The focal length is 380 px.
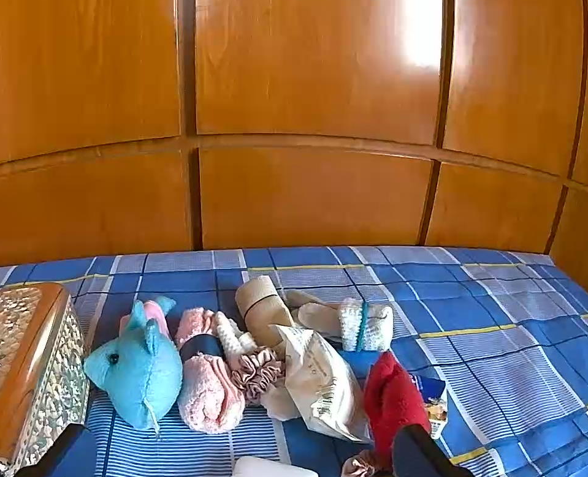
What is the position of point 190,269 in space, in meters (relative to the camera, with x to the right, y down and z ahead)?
(-0.133, 0.038, 0.474)

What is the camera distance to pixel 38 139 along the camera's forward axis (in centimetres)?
42.2

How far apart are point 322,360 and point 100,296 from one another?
0.928ft

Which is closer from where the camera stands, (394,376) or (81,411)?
(81,411)

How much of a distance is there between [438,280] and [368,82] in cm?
29.8

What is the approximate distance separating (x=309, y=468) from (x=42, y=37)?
1.885ft

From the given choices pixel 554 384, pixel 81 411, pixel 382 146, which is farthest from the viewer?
pixel 382 146

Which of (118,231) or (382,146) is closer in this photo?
(118,231)

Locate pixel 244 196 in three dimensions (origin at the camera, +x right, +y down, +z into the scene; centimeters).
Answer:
(-7.0, -6.2, 54.0)

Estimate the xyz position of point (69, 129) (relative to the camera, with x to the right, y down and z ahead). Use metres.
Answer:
(-0.291, -0.163, 0.431)

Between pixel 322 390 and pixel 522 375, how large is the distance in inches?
10.28

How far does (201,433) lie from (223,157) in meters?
0.370

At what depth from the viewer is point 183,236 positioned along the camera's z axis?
1.770ft

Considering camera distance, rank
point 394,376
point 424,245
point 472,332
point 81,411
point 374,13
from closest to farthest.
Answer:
1. point 81,411
2. point 394,376
3. point 472,332
4. point 374,13
5. point 424,245

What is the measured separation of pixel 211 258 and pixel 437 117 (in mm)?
417

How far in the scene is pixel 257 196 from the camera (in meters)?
0.546

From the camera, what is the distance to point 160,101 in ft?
1.492

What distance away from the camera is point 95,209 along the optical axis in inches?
19.13

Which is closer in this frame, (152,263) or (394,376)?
(394,376)

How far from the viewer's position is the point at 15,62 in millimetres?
367

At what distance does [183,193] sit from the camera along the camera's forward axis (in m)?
0.516

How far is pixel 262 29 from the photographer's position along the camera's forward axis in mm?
448

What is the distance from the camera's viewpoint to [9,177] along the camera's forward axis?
427mm
